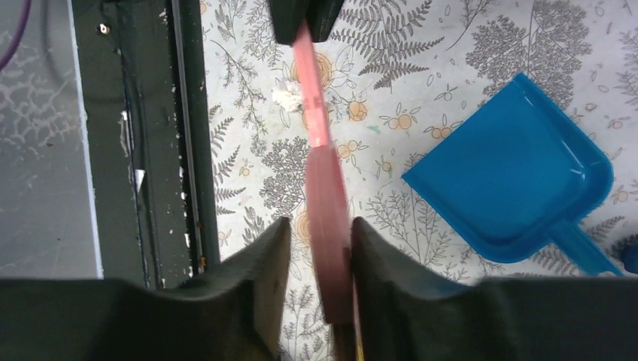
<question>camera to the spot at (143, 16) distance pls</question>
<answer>approx. 34.8 centimeters</answer>
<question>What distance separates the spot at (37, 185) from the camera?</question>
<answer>approx. 39.6 centimeters</answer>
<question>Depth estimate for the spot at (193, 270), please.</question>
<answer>approx. 35.5 centimeters</answer>
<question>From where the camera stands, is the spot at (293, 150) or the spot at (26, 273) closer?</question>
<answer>the spot at (293, 150)</answer>
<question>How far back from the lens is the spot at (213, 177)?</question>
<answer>approx. 34.1 centimeters</answer>
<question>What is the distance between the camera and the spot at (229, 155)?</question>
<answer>approx. 33.5 centimeters</answer>
